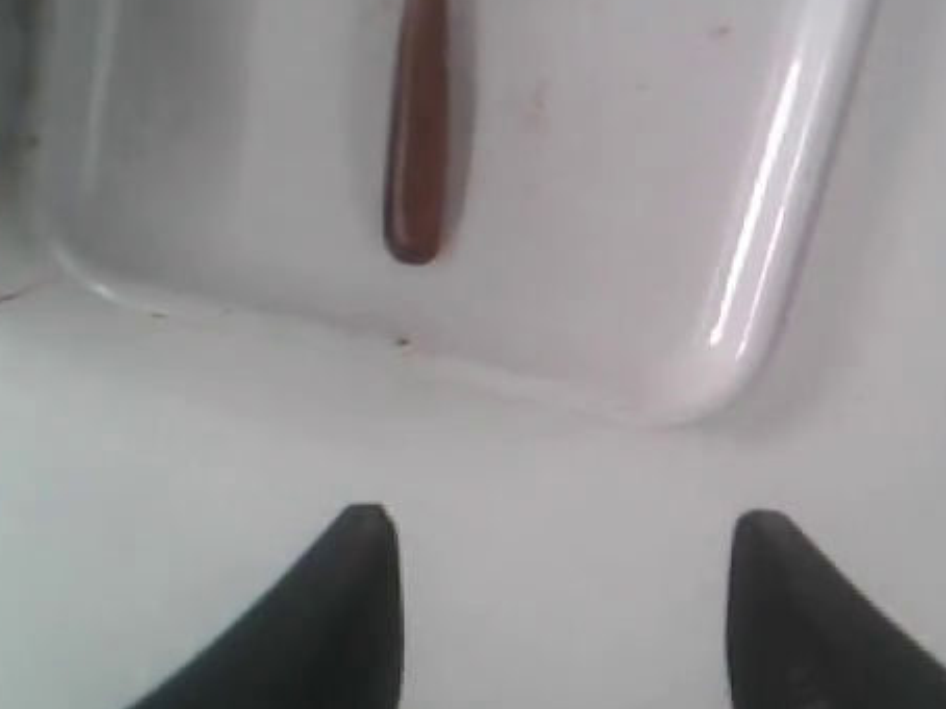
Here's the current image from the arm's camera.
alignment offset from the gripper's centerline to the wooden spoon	left by 37 millimetres / up by 29 millimetres
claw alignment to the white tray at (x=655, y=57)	right by 27 millimetres / up by 49 millimetres
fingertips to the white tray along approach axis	194 millimetres
